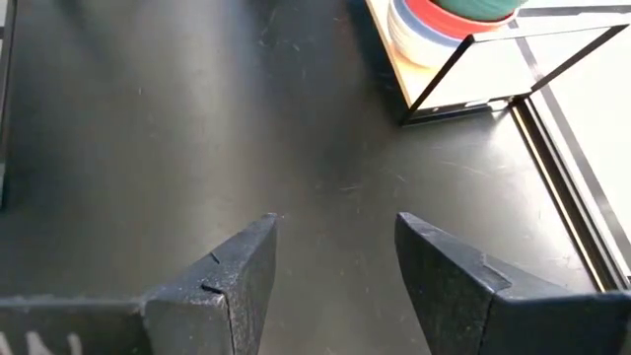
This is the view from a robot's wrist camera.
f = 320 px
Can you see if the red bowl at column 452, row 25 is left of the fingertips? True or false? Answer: false
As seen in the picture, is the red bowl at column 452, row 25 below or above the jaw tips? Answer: above
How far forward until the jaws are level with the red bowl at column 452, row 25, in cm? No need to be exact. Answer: approximately 31 centimeters
